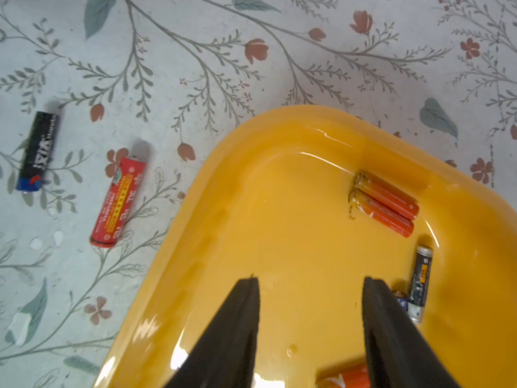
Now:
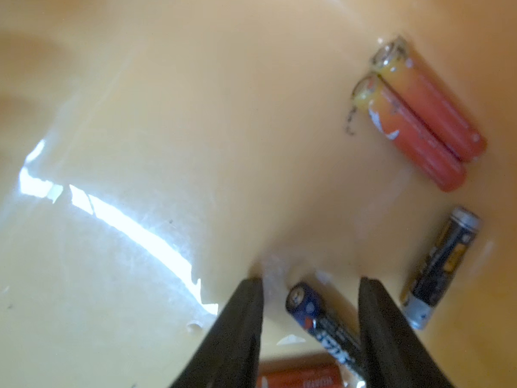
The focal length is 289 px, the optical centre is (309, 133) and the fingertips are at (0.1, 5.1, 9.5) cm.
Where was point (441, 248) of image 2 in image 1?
[416, 271]
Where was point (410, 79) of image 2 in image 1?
[372, 188]
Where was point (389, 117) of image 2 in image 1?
[367, 207]
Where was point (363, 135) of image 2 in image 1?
[358, 218]
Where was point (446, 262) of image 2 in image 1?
[420, 277]
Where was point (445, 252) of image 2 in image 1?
[418, 271]
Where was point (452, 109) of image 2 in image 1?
[396, 196]
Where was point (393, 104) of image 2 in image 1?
[367, 200]
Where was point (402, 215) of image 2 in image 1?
[390, 257]
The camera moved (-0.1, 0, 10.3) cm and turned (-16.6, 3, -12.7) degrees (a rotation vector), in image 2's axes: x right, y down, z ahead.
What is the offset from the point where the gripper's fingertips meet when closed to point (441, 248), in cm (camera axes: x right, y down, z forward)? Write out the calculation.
In image 1: (416, 271)
Lens distortion: small
Without the rotation = (416, 271) rotated by (16.6, -3, 12.7) degrees = (369, 194)
Shift in x = 369 - 441 = -72 px
Pixels from centre = 369 - 309 = 60 px
Depth = (focal length * move right - pixels from centre * move ahead) / shift = (289 * (-0.1) - 60 * 10.3) / (-72) = (-28.9 - 618) / (-72) = -646.9 / (-72) = 9.0 cm
Right of the camera: about 4.1 cm
Down from the camera: about 3.3 cm
From the fingertips = (right, down, depth) - fingertips = (4.1, 3.3, 9.0) - (0.1, 5.1, 9.5) = (4.0, -1.8, -0.5) cm
Would closing now pinch that exact spot? maybe
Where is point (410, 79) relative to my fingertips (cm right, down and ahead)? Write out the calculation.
In image 1: (372, 188)
Lens distortion: small
Without the rotation = (372, 188) rotated by (16.6, -3, 12.7) degrees = (351, 115)
Shift in x = 351 - 410 = -59 px
Pixels from centre = 351 - 309 = 42 px
Depth = (focal length * move right - pixels from centre * move ahead) / shift = (289 * (-0.1) - 42 * 10.3) / (-59) = (-28.9 - 432.6) / (-59) = -461.5 / (-59) = 7.8 cm
Right of the camera = (x - centre x) * depth / focal length = (410 - 309) * 7.8 / 289 = 2.7 cm
Down from the camera = (y - centre y) * depth / focal length = (79 - 133) * 7.8 / 289 = -1.5 cm
From the fingertips = (right, down, depth) - fingertips = (2.7, -1.5, 7.8) - (0.1, 5.1, 9.5) = (2.6, -6.6, -1.7) cm
Would closing now pinch that exact spot? no
